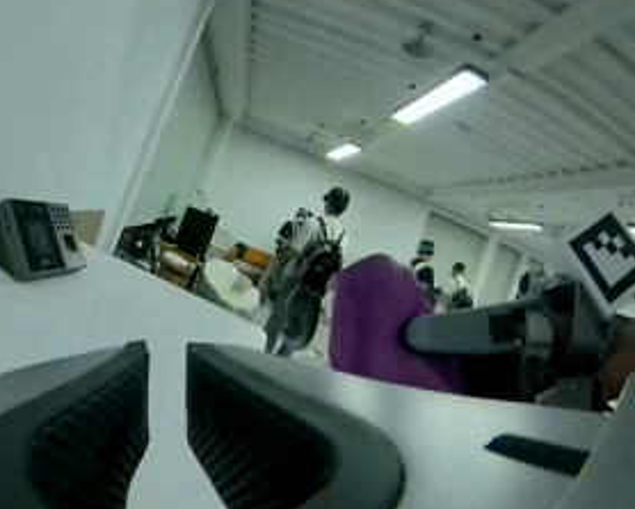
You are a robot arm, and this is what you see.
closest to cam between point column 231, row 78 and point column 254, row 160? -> Point column 231, row 78, it seems.
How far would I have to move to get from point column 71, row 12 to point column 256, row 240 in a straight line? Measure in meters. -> That's roughly 4.32 m.
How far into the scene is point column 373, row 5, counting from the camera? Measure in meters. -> Roughly 2.26 m from the viewpoint.
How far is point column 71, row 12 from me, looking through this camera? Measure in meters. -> 0.61 m from the camera.
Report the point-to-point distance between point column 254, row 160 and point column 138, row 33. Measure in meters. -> ~3.65 m
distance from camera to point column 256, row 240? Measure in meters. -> About 4.90 m from the camera.
